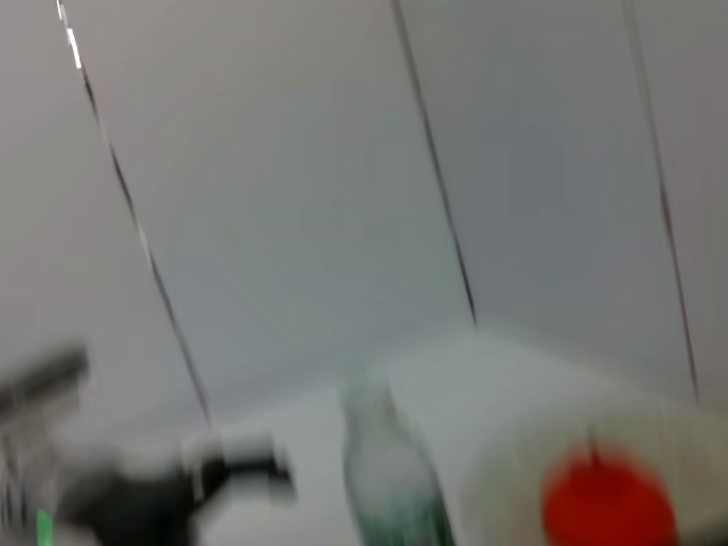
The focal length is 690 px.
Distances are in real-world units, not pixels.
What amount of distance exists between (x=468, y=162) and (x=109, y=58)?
450mm

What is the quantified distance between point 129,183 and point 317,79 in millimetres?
263

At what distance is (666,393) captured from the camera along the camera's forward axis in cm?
52.8

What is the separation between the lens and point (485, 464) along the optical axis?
0.54 metres

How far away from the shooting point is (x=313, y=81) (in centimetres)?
86.5

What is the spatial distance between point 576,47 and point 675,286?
0.24 m

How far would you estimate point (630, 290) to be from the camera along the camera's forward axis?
0.70 m

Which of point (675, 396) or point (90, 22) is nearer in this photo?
point (675, 396)

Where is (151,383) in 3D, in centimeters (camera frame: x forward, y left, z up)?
(84.6, 26.8, -13.4)

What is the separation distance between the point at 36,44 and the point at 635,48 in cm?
60.9

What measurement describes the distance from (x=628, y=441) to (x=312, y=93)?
22.16 inches

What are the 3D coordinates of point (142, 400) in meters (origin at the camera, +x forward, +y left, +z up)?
(0.802, 0.265, -0.146)

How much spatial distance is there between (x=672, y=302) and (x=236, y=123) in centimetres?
53.1

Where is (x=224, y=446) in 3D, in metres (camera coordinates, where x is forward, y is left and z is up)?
(0.661, 0.140, -0.164)

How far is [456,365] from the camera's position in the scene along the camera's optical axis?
2.319 ft

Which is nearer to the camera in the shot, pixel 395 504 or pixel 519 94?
pixel 395 504

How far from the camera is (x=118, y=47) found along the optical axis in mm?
780

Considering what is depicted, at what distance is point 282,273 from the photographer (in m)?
0.92

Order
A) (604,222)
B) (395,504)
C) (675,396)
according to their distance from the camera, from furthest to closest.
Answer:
1. (604,222)
2. (675,396)
3. (395,504)

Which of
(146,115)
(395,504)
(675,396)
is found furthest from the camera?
(146,115)

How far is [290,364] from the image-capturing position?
802 mm

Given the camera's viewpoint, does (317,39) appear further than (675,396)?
Yes

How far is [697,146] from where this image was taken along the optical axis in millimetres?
553
